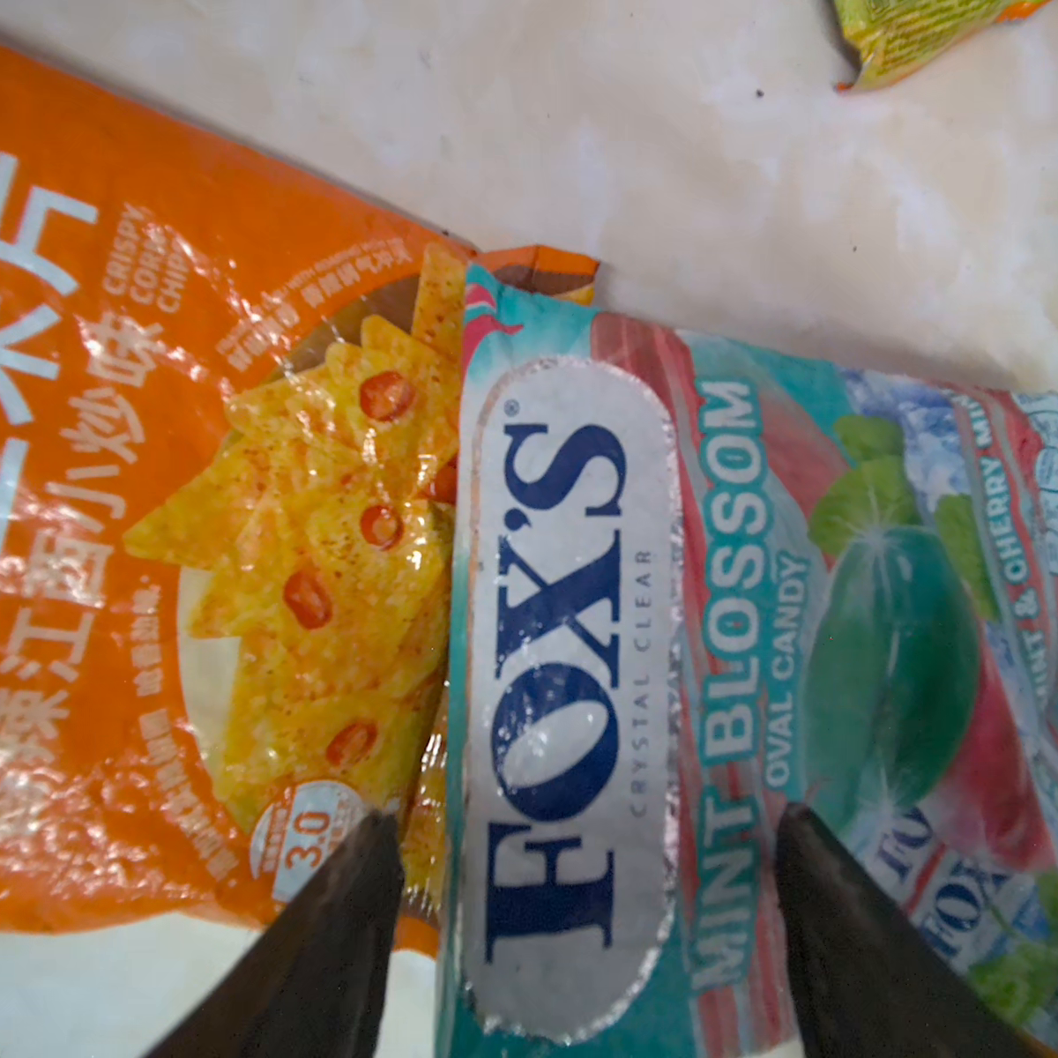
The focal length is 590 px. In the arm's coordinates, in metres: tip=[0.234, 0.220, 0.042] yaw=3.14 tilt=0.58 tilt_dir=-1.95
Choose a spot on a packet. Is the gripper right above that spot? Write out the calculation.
Packet: at (786, 582)
Going straight down, the gripper lands at: (590, 847)
Offset right in the image ≈ 0.030 m
Offset up in the image ≈ 0.040 m
Image right, in the arm's axes = (cos(yaw), sin(yaw)) = (cos(3.14), sin(3.14)) = (-1.000, 0.002)
Image up, in the arm's axes = (-sin(yaw), cos(yaw)) = (-0.002, -1.000)
Move = offset right × image right + offset up × image up = 0.030 × (-1.000, 0.002) + 0.040 × (-0.002, -1.000) = (-0.030, -0.040) m
New position = tip + move = (0.234, 0.220) + (-0.030, -0.040) = (0.204, 0.180) m
Distance to move = √((-0.030)² + (-0.040)²) = 0.050 m
Lined up (within 0.02 m)? 0.050 ≥ 0.02, so no
